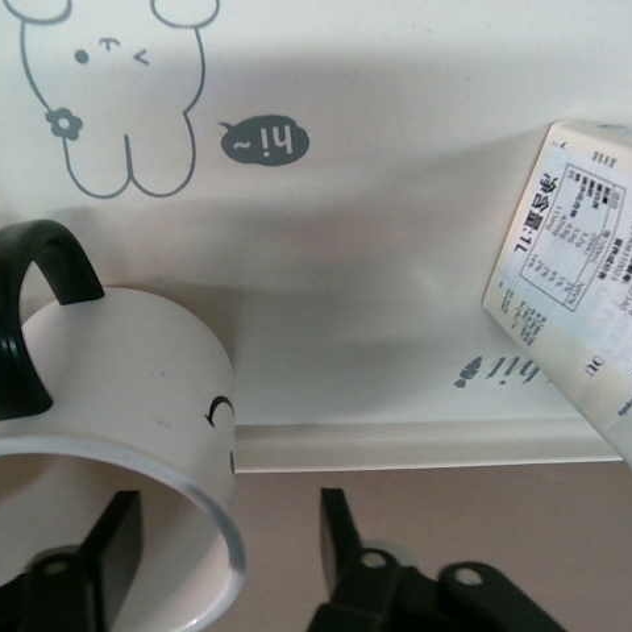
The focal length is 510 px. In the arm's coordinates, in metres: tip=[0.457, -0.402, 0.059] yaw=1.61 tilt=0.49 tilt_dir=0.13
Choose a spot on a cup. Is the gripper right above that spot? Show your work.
Cup: pixel (102, 382)
Spot straight below the gripper: (231, 514)
Gap right in the image ≈ -0.032 m
Gap up in the image ≈ 0.054 m
Image right, in the arm's axes = (cos(yaw), sin(yaw)) = (cos(1.61), sin(1.61)) = (-0.039, 0.999)
Image up, in the arm's axes = (-sin(yaw), cos(yaw)) = (-0.999, -0.039)
Move = gap right × image right + gap up × image up = -0.032 × (-0.039, 0.999) + 0.054 × (-0.999, -0.039) = (-0.053, -0.034) m
New position = tip + move = (0.457, -0.402) + (-0.053, -0.034) = (0.404, -0.436) m
Length of the move = √((-0.053)² + (-0.034)²) = 0.063 m
Lined up (within 0.02 m)? 0.063 ≥ 0.02, so no
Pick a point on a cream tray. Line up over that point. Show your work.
Cream tray: pixel (366, 262)
Spot straight below the gripper: (231, 514)
Gap right in the image ≈ 0.053 m
Gap up in the image ≈ 0.056 m
Image right, in the arm's axes = (cos(yaw), sin(yaw)) = (cos(1.61), sin(1.61)) = (-0.039, 0.999)
Image up, in the arm's axes = (-sin(yaw), cos(yaw)) = (-0.999, -0.039)
Move = gap right × image right + gap up × image up = 0.053 × (-0.039, 0.999) + 0.056 × (-0.999, -0.039) = (-0.058, 0.051) m
New position = tip + move = (0.457, -0.402) + (-0.058, 0.051) = (0.399, -0.351) m
Length of the move = √((-0.058)² + 0.051²) = 0.077 m
Lined up already (within 0.02 m)? 0.077 ≥ 0.02, so no
